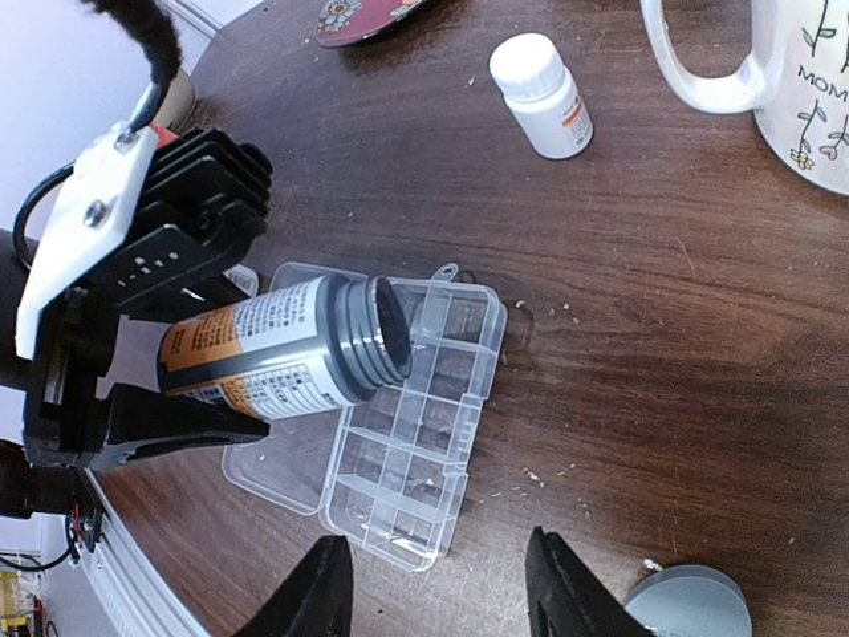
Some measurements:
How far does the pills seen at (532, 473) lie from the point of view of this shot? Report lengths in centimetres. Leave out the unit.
17.4
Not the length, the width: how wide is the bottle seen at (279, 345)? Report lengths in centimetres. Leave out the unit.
4.9
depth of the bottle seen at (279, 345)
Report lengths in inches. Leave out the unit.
6.0
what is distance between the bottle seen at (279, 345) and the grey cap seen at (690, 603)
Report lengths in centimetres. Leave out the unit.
17.0
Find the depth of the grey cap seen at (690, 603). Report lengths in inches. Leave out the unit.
4.4
